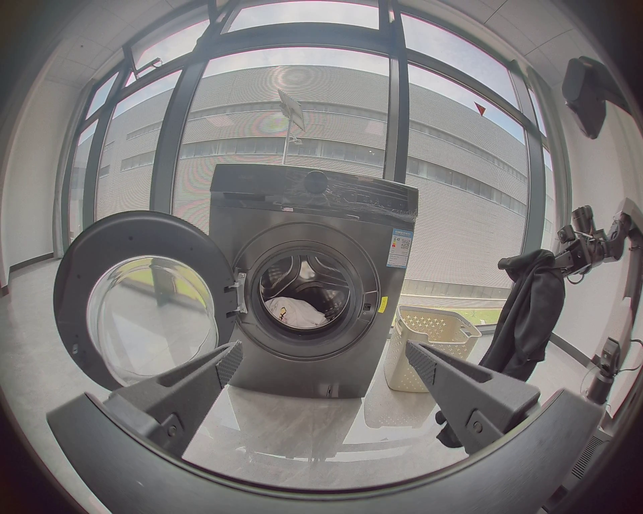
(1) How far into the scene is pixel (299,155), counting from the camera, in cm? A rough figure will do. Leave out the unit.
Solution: 88
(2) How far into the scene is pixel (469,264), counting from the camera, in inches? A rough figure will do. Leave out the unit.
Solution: 39
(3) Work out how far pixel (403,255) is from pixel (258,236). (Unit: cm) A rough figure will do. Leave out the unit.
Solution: 40
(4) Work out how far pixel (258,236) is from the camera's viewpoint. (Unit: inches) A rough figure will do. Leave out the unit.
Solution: 17
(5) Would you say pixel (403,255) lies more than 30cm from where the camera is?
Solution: yep
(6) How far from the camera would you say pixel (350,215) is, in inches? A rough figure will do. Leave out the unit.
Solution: 17
